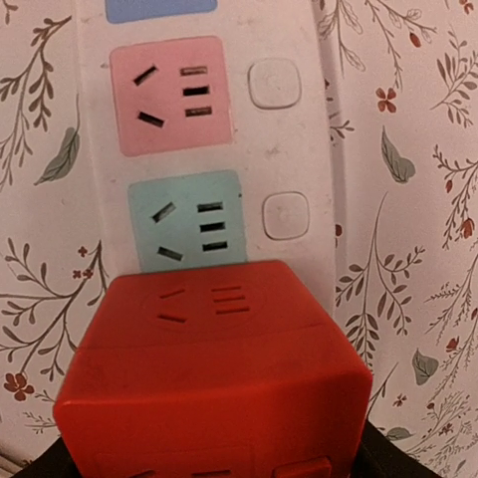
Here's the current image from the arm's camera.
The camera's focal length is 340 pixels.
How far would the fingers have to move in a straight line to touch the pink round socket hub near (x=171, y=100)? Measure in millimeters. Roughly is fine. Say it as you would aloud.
ninety-four millimetres
